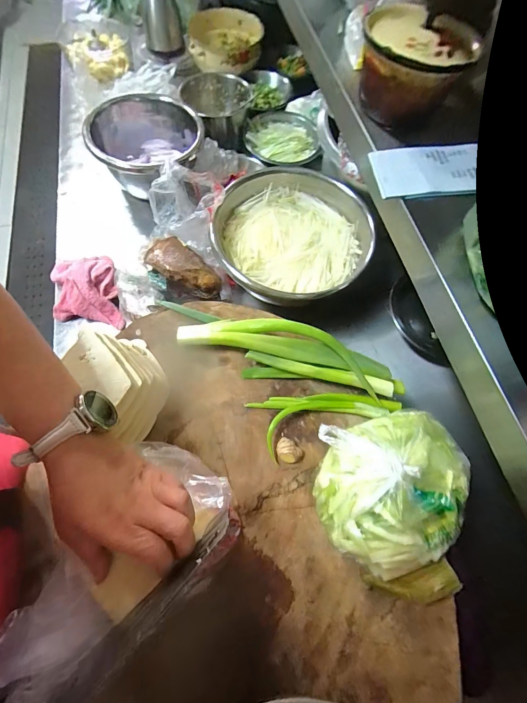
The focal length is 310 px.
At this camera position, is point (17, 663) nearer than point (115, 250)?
Yes

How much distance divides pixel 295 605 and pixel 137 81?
958mm

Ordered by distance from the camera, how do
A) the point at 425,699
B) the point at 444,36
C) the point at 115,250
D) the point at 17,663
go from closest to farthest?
1. the point at 17,663
2. the point at 425,699
3. the point at 444,36
4. the point at 115,250

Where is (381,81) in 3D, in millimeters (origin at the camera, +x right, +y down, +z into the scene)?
(151, -348, 404)

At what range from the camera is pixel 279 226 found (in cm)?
53.7

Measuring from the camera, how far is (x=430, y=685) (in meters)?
0.29

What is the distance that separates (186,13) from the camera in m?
1.00

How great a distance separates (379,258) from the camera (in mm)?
584

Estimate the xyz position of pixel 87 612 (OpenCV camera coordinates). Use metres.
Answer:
(-0.144, 0.214, 0.254)

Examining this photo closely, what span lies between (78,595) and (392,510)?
0.907 ft

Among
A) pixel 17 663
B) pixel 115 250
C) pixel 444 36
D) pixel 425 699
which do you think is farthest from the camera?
pixel 115 250

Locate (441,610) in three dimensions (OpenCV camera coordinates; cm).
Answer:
(17.6, 25.8, 31.5)

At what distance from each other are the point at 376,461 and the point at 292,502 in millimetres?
109

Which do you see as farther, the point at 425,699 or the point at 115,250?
the point at 115,250

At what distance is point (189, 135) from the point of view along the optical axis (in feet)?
2.34

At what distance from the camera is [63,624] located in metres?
0.25

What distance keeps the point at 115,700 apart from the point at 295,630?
6.86 inches

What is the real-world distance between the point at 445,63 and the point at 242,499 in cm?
57.1

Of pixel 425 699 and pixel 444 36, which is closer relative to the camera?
pixel 425 699

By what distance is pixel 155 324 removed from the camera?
0.42 m

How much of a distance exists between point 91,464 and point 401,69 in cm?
55.4

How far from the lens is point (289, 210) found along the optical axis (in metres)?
0.57

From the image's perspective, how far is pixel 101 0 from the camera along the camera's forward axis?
0.87m
